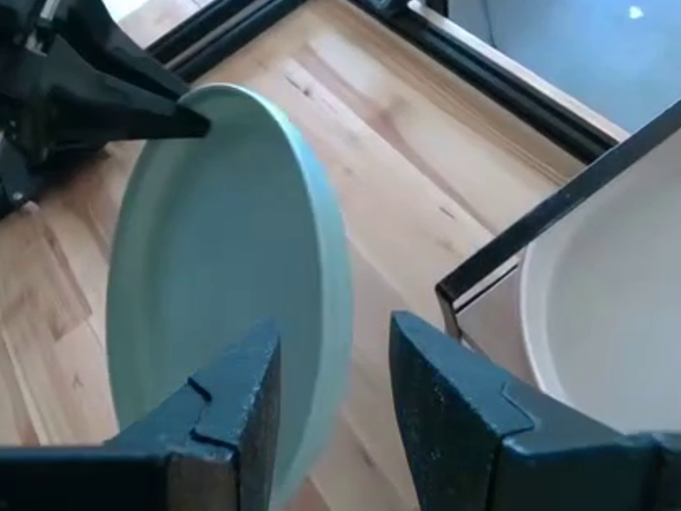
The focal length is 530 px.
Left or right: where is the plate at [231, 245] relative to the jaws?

left

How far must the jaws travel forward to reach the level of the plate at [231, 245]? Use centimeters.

12.7

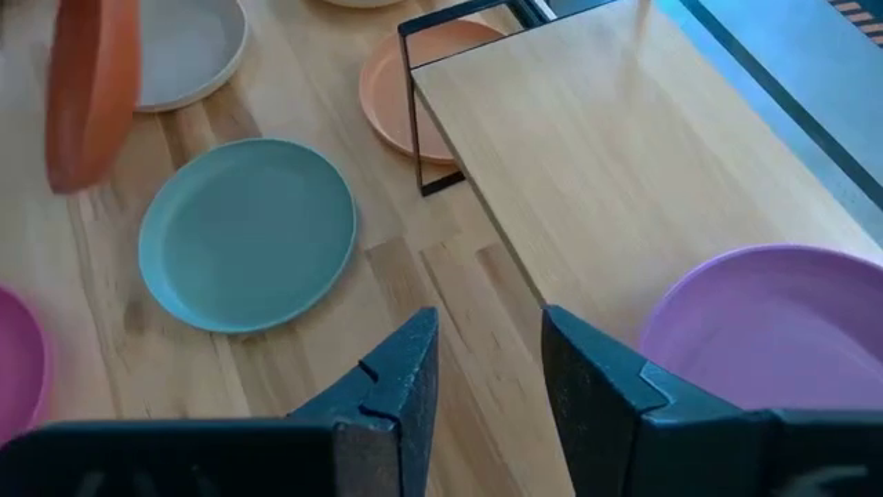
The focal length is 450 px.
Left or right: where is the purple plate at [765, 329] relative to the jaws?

right

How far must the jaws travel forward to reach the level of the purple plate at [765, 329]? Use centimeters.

11.6

